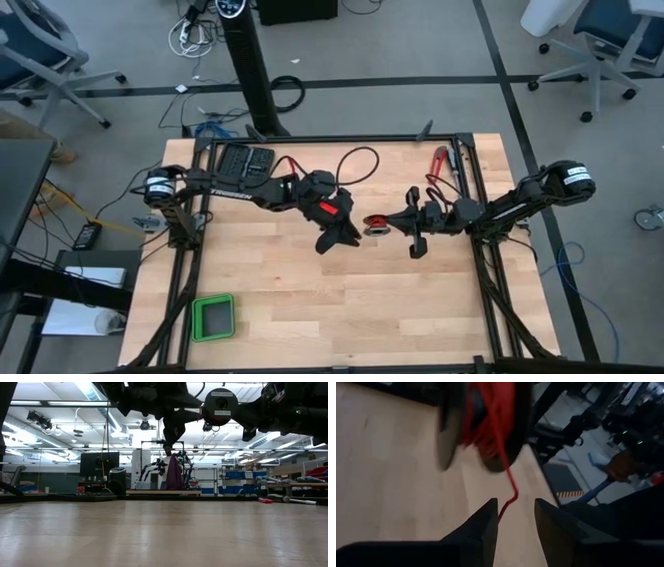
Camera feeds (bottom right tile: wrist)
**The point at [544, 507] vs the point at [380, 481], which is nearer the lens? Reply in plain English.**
The point at [544, 507] is closer to the camera.

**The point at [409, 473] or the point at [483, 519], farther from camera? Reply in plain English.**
Looks like the point at [409, 473].

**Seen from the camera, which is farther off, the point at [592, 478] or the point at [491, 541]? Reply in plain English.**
The point at [592, 478] is further away.

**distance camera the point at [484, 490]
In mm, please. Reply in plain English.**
337mm.

